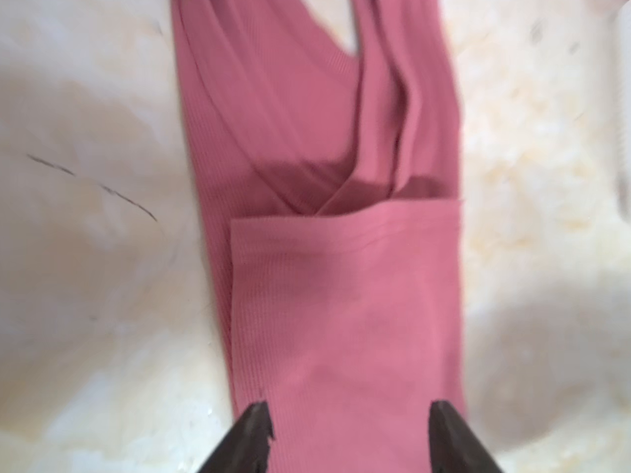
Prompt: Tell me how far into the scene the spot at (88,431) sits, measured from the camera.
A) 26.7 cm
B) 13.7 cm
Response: B)

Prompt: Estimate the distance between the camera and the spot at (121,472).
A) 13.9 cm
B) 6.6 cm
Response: A)

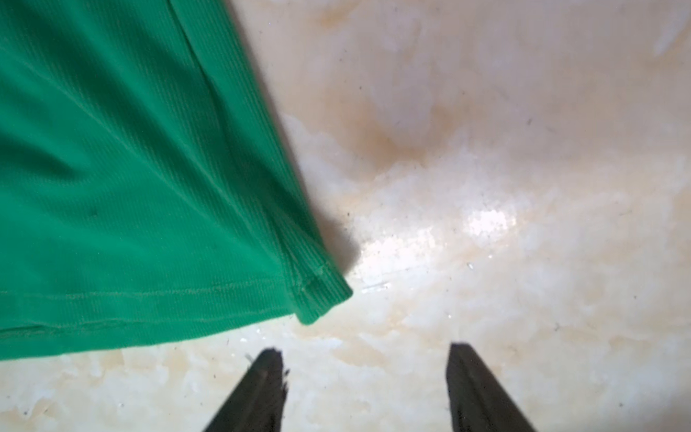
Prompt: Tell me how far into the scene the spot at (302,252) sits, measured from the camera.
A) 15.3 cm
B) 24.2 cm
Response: A)

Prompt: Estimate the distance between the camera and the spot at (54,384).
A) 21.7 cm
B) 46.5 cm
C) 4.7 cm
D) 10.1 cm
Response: A)

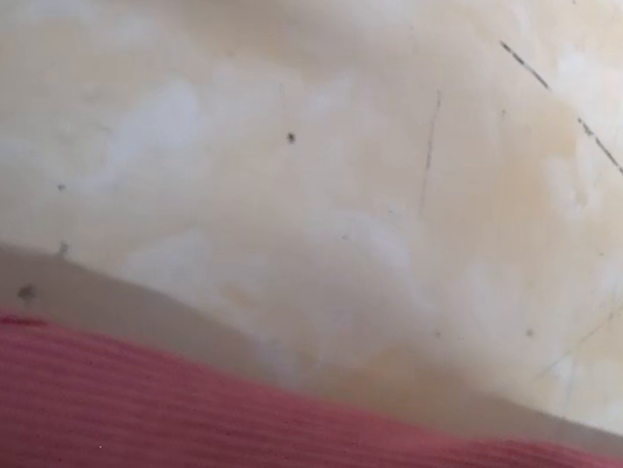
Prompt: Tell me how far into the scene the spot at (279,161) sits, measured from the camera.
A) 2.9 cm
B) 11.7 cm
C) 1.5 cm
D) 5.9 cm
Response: B)

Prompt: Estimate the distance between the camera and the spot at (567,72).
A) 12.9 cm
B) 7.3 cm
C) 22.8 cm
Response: A)

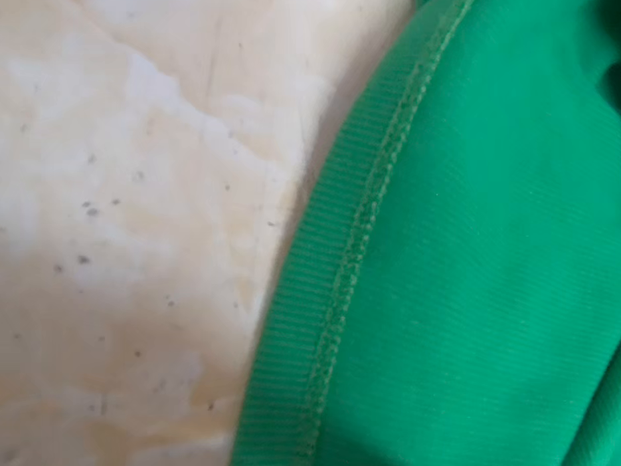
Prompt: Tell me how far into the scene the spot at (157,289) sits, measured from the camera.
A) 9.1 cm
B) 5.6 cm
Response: A)

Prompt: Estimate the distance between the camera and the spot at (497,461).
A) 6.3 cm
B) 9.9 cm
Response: B)

